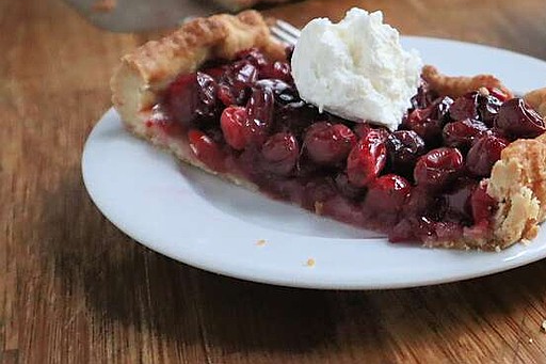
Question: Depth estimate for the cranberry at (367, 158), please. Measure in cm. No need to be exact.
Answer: Depth: 42cm.

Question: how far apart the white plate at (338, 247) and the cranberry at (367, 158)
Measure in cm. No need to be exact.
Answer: approx 3cm

